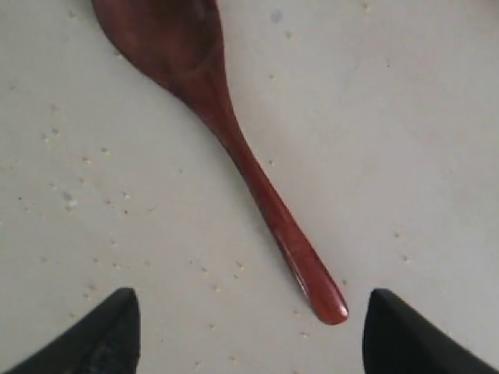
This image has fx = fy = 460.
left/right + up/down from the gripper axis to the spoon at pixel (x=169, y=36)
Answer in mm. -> You'd move 31 mm to the left and 69 mm up.
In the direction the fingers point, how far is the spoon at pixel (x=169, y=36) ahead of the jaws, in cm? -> That'd be 8.2 cm.
